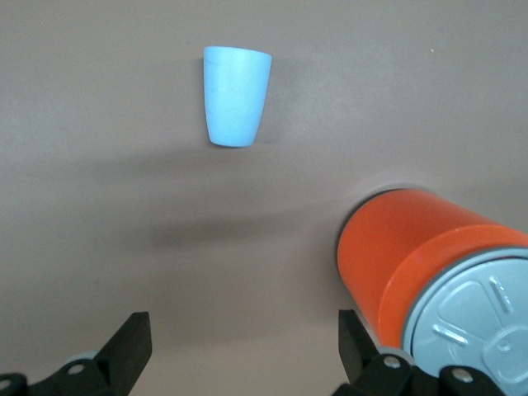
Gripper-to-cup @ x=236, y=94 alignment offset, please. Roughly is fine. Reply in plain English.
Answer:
Lining the jaws up with the cup @ x=236, y=94 requires a translation of 2 cm left and 15 cm up.
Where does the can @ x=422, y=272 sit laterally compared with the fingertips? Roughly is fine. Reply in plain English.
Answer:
Seen from the wrist camera, the can @ x=422, y=272 is offset from the fingertips by 15 cm right.
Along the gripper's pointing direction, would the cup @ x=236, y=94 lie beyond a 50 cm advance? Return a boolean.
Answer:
False
